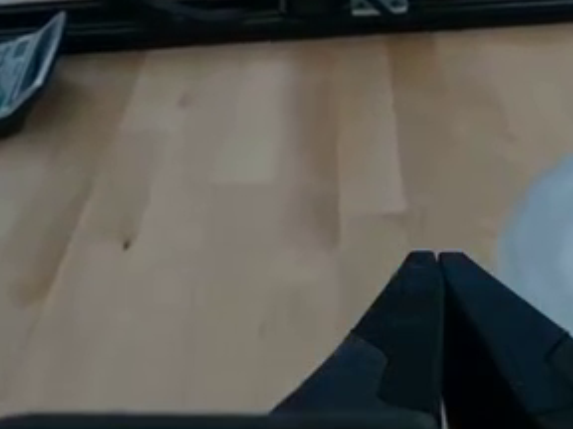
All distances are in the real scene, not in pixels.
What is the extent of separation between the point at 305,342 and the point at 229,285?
6.2 centimetres

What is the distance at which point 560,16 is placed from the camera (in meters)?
0.539

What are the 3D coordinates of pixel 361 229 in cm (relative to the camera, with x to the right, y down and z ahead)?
(4.7, 0.9, 40.4)

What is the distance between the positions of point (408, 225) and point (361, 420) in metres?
0.372

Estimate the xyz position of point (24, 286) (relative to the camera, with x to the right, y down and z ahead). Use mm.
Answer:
(-154, 42, 412)

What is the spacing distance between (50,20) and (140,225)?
249mm

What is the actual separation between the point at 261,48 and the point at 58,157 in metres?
0.193

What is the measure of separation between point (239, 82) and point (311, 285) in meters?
0.224

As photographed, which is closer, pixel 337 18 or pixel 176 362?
pixel 176 362

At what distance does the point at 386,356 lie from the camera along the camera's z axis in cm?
6.9

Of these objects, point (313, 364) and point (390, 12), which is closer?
point (313, 364)

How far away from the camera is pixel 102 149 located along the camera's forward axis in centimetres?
49.7

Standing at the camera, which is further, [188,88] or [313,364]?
[188,88]

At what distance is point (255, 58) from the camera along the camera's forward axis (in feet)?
1.835

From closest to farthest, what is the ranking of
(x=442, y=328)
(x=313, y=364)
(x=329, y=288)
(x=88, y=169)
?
1. (x=442, y=328)
2. (x=313, y=364)
3. (x=329, y=288)
4. (x=88, y=169)

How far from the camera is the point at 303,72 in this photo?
535mm

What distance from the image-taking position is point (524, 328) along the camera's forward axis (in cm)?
7.4

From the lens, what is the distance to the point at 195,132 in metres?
0.496

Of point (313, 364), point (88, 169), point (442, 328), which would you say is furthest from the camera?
point (88, 169)

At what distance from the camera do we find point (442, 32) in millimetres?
555

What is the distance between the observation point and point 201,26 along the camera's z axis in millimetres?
577

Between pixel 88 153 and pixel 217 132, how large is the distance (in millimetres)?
95

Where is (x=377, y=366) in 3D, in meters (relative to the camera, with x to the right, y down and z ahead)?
(0.009, 0.016, 0.068)
